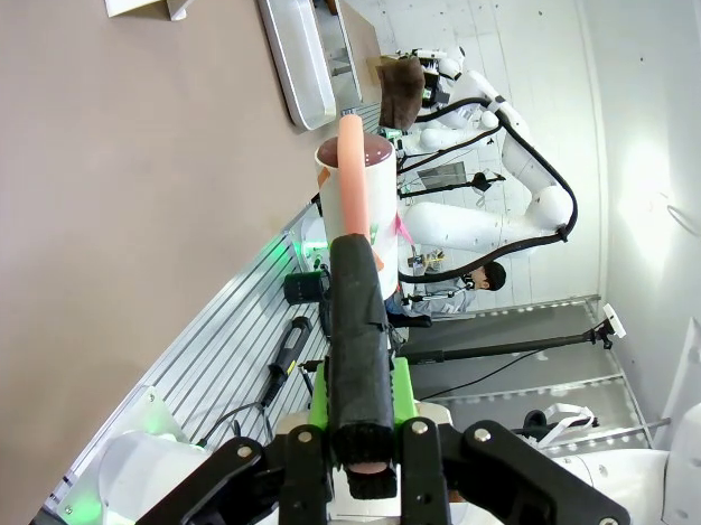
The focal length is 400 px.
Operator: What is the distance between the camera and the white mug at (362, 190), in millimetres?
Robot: 177 millimetres from the camera.
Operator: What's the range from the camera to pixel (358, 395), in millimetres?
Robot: Pixel (358, 395) sits about 111 millimetres away.
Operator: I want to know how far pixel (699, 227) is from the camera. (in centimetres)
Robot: It's 186.0 centimetres away.
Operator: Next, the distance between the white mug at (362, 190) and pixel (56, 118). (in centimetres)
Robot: Roughly 29.0 centimetres in a straight line.
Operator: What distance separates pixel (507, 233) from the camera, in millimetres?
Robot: Estimated at 957 millimetres.
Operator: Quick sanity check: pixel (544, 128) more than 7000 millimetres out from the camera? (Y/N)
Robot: N
